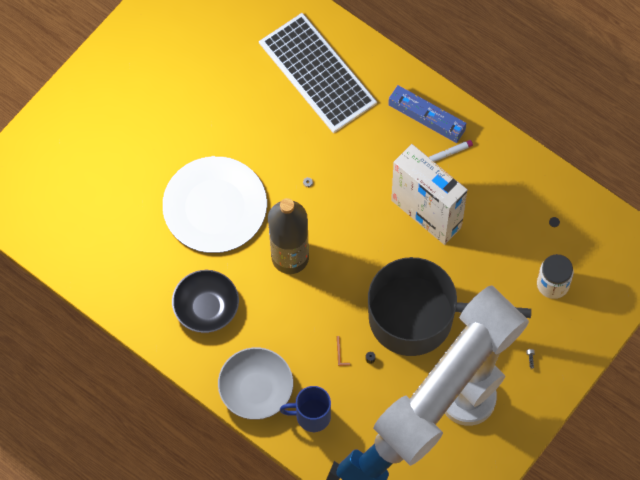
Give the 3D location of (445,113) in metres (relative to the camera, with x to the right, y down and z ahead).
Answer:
(0.297, -0.299, 4.693)

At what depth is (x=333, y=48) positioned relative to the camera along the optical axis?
15.766ft

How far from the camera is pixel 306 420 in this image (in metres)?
4.373

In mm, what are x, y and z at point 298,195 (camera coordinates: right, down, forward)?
(-51, -105, 4663)

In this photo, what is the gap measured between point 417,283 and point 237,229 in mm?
438

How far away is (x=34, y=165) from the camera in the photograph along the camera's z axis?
15.411ft

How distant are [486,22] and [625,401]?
120.2 centimetres

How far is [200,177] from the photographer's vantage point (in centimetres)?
467.3

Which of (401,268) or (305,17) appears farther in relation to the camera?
(305,17)

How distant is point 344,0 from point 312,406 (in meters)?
1.730

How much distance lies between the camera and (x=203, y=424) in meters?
5.341

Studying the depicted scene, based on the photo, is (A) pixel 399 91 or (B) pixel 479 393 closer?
(B) pixel 479 393

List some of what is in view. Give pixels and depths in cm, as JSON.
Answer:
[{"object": "box", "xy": [428, 194], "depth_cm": 444.0}, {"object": "jar", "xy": [555, 276], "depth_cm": 447.0}]

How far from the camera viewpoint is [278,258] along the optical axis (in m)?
4.516

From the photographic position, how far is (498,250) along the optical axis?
15.113 ft

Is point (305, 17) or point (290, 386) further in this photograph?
point (305, 17)

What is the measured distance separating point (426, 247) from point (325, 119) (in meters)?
0.399

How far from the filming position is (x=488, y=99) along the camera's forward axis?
5693 millimetres
